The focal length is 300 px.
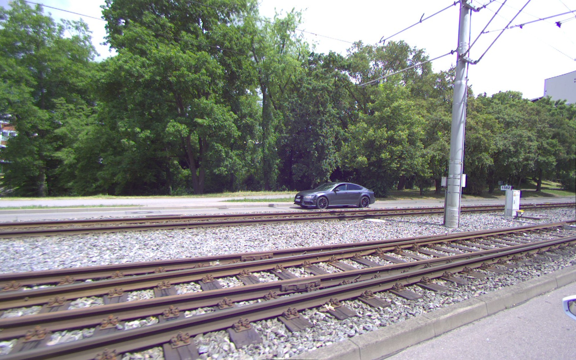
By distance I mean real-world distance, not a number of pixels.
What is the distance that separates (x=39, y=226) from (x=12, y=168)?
30.4 metres

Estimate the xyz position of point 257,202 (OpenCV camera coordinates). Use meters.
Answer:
(-1.79, 1.06, 16.27)

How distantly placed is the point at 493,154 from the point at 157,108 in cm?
3579

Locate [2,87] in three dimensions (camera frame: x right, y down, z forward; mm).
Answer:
(-24615, -7807, 25278)

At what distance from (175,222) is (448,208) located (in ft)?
28.5

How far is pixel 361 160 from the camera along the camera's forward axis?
2221 cm

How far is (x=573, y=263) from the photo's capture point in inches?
202

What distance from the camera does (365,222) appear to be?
10164 mm

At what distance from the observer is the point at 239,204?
15761 mm

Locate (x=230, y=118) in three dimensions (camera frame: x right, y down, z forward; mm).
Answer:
(-4731, -4865, 23420)

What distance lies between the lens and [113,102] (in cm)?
2070

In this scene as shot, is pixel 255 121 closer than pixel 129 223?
No

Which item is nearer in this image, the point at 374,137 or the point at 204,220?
the point at 204,220

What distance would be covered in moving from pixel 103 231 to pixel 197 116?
14.4 m

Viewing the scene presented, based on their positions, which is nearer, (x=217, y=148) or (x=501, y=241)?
(x=501, y=241)

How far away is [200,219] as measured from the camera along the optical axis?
10.2 metres

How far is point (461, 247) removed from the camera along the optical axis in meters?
6.90

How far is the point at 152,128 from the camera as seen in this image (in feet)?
66.5

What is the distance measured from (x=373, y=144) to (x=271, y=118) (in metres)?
11.6

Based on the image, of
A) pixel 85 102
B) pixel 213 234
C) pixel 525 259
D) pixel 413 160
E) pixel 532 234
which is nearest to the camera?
pixel 525 259

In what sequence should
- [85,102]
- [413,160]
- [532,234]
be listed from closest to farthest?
[532,234] → [413,160] → [85,102]

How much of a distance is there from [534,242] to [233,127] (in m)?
18.2

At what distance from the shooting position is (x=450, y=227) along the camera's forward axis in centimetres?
941
